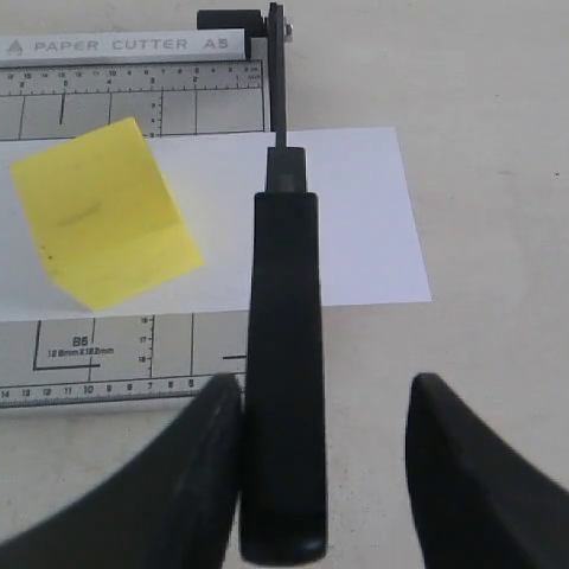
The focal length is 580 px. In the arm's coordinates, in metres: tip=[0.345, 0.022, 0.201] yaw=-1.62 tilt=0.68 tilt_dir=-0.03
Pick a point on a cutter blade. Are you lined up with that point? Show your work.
Cutter blade: at (285, 356)
Going straight down, the gripper lands at: (326, 415)
Gap right in the picture ≈ -0.010 m
Gap up in the picture ≈ 0.013 m
Picture right, in the arm's axes = (cos(yaw), sin(yaw)) = (cos(-1.62), sin(-1.62)) = (-0.049, -0.999)
Picture up, in the arm's axes = (-sin(yaw), cos(yaw)) = (0.999, -0.049)
Move = gap right · picture right + gap up · picture up = -0.010 · (-0.049, -0.999) + 0.013 · (0.999, -0.049) = (0.013, 0.009) m
New position = tip + move = (0.345, 0.022) + (0.013, 0.009) = (0.358, 0.031) m
Distance to move = √(0.013² + 0.009²) = 0.016 m
Lined up (within 0.02 m)? 0.016 < 0.02, so yes
